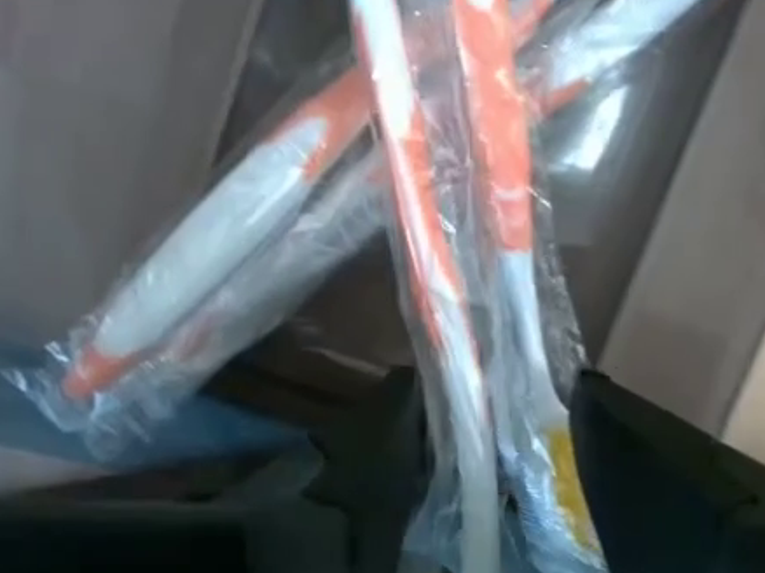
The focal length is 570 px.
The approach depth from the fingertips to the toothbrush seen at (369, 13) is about two centimetres.
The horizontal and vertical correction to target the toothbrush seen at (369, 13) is two centimetres to the left and seven centimetres up.
